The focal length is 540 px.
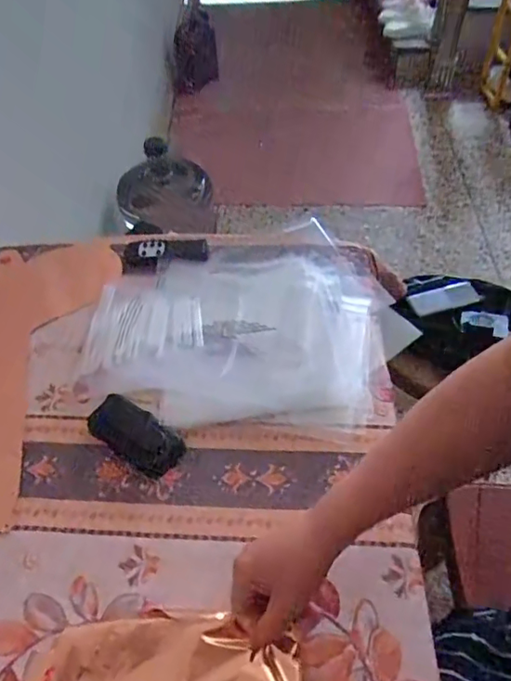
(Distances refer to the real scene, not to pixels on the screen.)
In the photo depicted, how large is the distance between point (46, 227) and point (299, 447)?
62.62 inches

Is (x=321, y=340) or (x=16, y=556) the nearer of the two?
(x=16, y=556)

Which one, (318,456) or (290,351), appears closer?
(318,456)

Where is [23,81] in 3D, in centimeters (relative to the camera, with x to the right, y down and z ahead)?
(-62.0, -69.5, 143.2)

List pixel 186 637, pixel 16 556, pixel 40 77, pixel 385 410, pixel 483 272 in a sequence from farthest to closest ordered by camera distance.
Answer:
pixel 483 272, pixel 40 77, pixel 385 410, pixel 16 556, pixel 186 637

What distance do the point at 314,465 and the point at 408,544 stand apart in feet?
0.372

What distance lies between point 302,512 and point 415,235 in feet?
4.329

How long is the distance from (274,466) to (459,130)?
1713 millimetres

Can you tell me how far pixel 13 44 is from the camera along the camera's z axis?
1.360 m

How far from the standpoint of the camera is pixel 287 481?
534 mm

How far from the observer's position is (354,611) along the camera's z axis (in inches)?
18.14

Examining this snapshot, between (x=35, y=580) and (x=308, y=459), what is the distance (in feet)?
0.913

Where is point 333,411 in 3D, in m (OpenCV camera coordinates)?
(0.083, 0.076, 0.570)

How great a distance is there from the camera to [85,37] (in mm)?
1353

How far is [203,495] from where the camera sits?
1.742ft

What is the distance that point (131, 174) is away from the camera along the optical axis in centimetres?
115.5

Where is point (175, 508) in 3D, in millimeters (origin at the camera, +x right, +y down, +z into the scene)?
(-78, 165, 523)

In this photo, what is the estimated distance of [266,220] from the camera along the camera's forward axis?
5.514 feet

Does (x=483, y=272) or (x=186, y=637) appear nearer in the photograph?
(x=186, y=637)

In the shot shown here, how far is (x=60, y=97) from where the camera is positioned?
1466 millimetres

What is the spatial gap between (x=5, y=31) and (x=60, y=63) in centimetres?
14.1

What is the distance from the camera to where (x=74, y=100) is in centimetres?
146.5

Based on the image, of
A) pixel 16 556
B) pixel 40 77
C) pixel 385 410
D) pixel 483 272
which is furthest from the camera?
pixel 483 272
